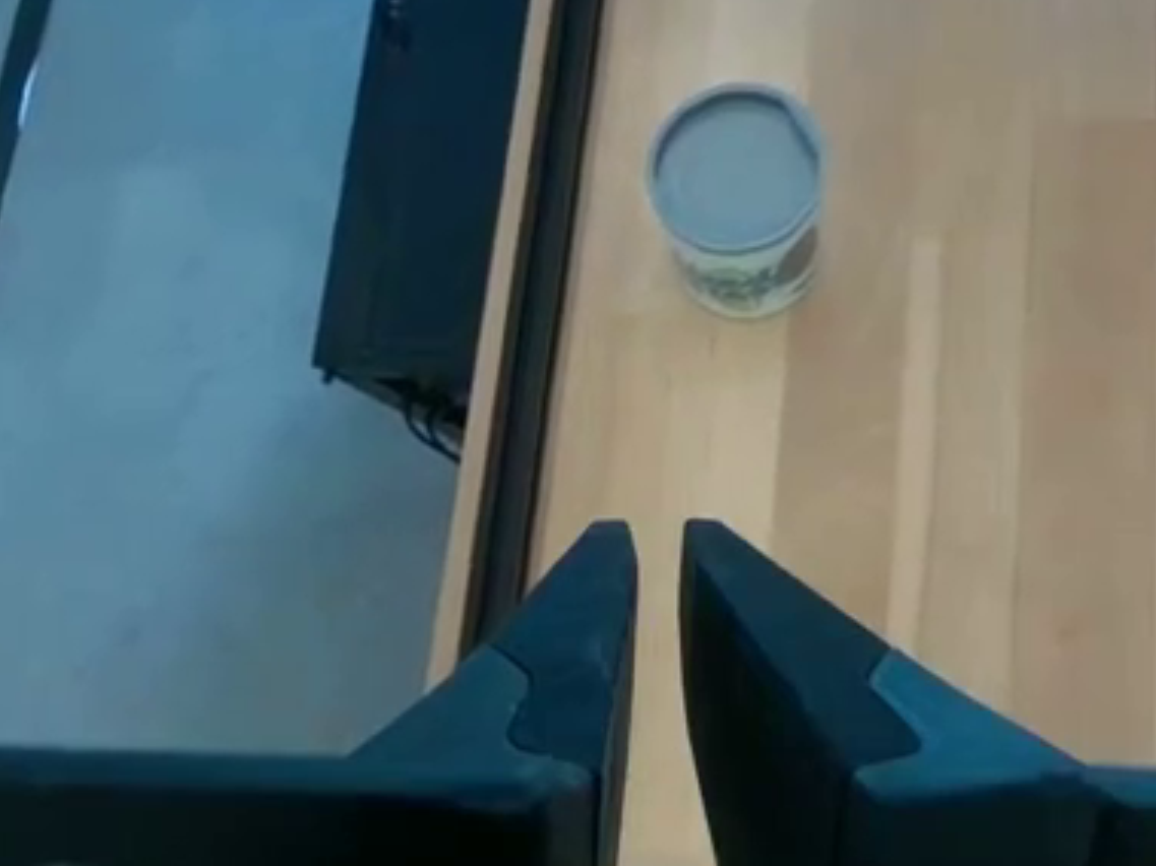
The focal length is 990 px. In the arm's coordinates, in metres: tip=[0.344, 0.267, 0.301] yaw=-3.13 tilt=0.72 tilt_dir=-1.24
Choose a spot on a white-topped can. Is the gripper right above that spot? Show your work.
White-topped can: at (739, 147)
Where the gripper would land: (800, 683)
Offset right in the image ≈ -0.002 m
Offset up in the image ≈ 0.184 m
Image right, in the arm's axes = (cos(yaw), sin(yaw)) = (cos(-3.13), sin(-3.13)) = (-1.000, -0.012)
Image up, in the arm's axes = (-sin(yaw), cos(yaw)) = (0.012, -1.000)
Move = offset right × image right + offset up × image up = -0.002 × (-1.000, -0.012) + 0.184 × (0.012, -1.000) = (0.004, -0.184) m
Target = tip + move = (0.344, 0.267) + (0.004, -0.184) = (0.348, 0.083) m
Length of the move = √(0.004² + (-0.184)²) = 0.184 m
Lined up (within 0.02 m)? 0.184 ≥ 0.02, so no
